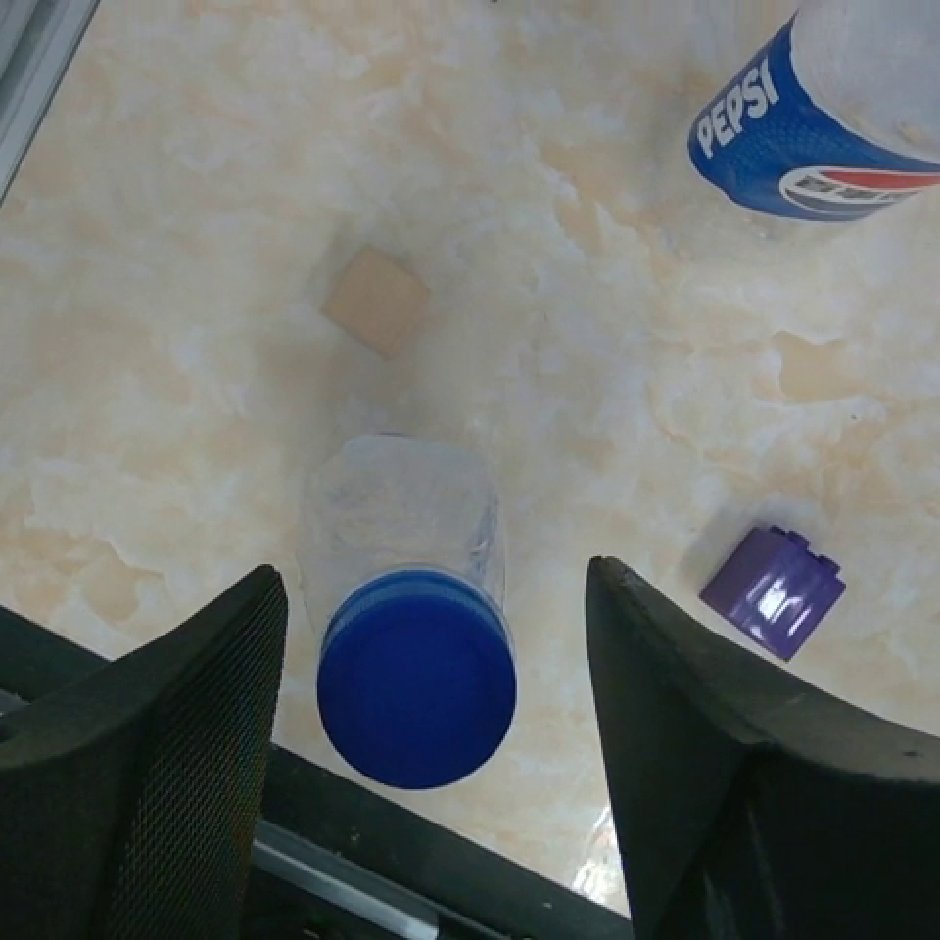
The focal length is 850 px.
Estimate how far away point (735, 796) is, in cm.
7.7
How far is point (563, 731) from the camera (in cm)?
35.7
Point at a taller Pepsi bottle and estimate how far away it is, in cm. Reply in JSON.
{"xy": [846, 118], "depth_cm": 20.1}
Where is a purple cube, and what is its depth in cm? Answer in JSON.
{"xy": [774, 590], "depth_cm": 32.0}
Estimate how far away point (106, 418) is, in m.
0.345
